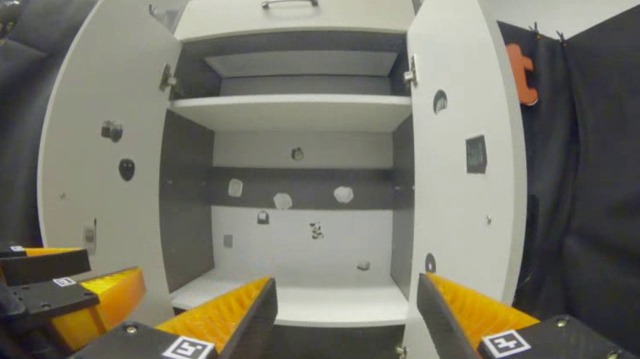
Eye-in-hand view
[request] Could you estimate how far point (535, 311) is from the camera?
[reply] 28.4 inches.
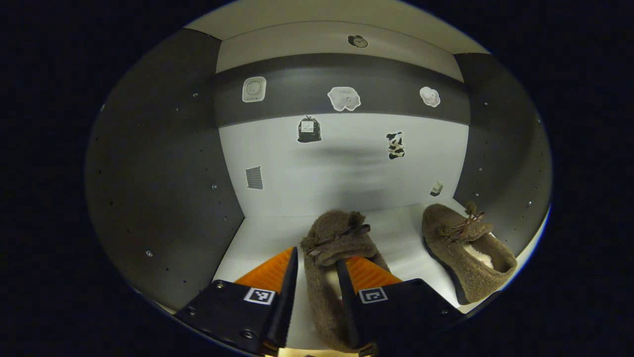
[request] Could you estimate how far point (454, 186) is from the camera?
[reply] 9.7 inches.
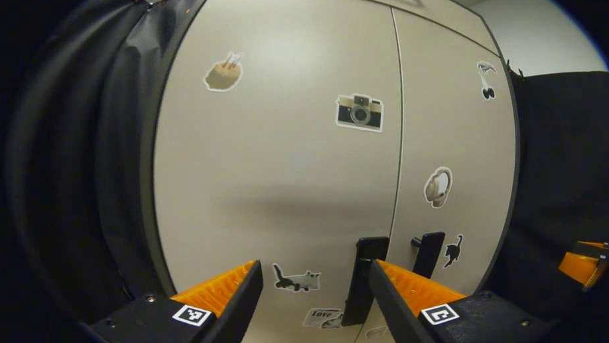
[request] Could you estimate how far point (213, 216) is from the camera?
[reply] 7.3 inches.
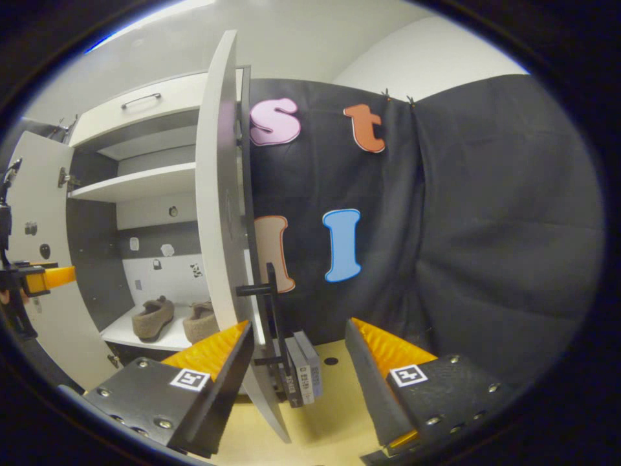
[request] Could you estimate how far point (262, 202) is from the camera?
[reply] 26.4 inches.
